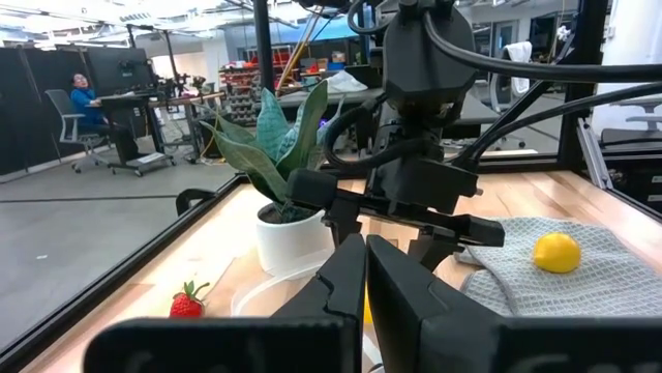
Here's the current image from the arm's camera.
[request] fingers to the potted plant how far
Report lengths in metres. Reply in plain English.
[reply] From the fingertips, the distance to the potted plant comes to 0.302 m.
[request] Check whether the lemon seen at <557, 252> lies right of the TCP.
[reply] yes
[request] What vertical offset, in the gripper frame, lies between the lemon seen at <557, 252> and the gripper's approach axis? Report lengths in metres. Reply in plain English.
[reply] In the wrist view, the vertical jog that puts the tool tip in line with the lemon seen at <557, 252> is 0.126 m down.
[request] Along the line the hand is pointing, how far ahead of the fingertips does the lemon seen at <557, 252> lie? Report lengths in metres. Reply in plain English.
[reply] Counting only the direction the gripper points, the lemon seen at <557, 252> is ahead of the jaw tips by 0.212 m.
